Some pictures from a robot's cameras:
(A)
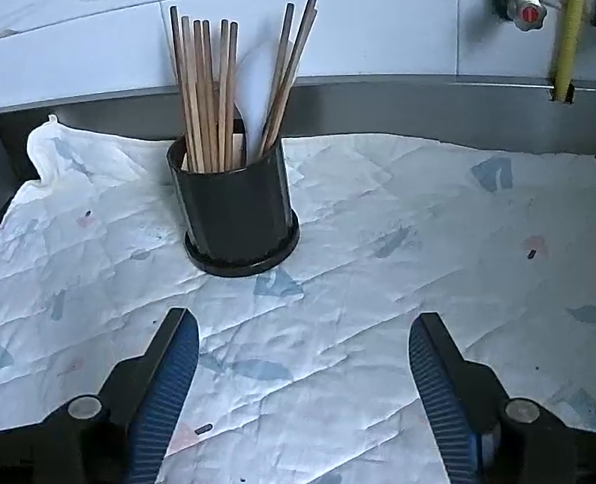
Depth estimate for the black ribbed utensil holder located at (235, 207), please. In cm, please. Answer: 37.7
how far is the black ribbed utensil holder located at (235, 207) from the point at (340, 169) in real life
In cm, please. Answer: 17.3
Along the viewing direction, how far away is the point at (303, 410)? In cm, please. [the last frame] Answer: 31.0
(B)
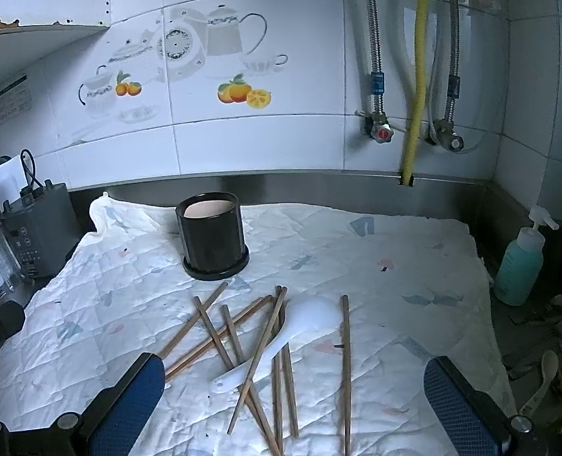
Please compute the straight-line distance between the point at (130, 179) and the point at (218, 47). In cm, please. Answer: 34.4
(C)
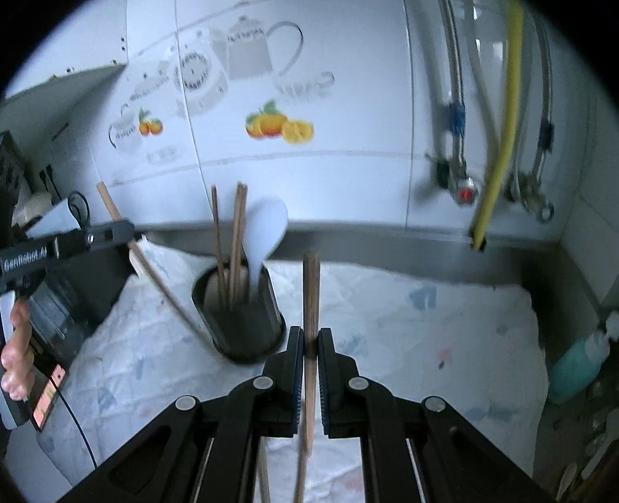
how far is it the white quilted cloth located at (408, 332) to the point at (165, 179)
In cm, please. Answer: 49.7
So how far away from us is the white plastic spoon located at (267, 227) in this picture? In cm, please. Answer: 31.0
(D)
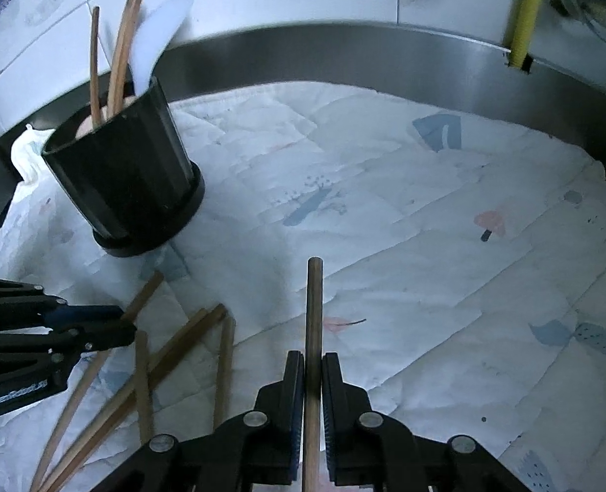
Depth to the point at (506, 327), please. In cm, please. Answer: 14.9
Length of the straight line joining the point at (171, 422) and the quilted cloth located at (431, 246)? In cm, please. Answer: 20.0
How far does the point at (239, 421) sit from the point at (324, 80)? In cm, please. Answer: 28.2
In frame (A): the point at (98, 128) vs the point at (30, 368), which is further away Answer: point at (98, 128)
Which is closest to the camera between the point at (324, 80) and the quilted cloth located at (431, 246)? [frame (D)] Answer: quilted cloth located at (431, 246)
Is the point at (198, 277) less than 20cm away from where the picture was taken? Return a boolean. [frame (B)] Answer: false
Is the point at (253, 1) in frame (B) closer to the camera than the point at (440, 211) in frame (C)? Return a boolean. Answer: false
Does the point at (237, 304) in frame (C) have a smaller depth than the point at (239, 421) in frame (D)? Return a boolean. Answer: false
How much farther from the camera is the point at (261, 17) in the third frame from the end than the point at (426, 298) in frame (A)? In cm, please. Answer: 8.3
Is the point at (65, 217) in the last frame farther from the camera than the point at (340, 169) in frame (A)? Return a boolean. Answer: false
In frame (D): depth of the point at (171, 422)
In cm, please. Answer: 13.7
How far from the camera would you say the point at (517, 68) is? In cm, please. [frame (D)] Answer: 19.7
